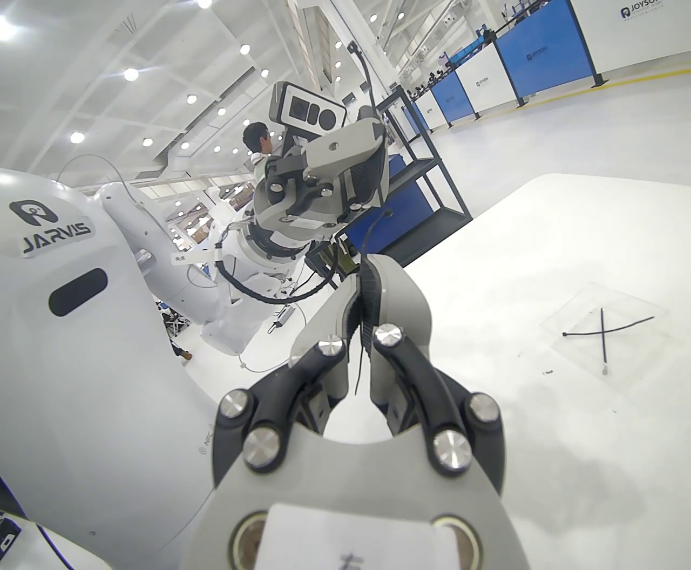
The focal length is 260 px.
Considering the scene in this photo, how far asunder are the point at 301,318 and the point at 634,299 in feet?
9.283

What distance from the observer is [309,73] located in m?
5.689

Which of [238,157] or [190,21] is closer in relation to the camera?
[190,21]

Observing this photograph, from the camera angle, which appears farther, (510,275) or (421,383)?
(510,275)

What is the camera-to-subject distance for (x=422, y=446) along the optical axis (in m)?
0.061

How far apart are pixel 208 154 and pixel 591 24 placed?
6888mm

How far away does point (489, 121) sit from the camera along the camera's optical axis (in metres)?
4.017

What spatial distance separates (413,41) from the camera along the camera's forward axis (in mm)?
5146

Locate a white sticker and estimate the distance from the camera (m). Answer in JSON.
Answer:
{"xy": [349, 534], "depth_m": 0.046}

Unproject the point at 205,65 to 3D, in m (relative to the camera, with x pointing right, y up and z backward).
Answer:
(-2.509, 3.520, -3.973)

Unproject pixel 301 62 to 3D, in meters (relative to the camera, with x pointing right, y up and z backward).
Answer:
(-1.211, 4.729, -5.452)

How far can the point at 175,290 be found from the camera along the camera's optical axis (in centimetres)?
39.3

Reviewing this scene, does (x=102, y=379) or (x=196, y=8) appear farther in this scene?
(x=196, y=8)

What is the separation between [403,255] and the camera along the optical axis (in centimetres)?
151.1

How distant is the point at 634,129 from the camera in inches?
65.19

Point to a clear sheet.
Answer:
(638,309)

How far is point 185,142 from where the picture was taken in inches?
210.52

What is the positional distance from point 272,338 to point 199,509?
280.6cm

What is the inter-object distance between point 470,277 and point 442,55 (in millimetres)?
6061
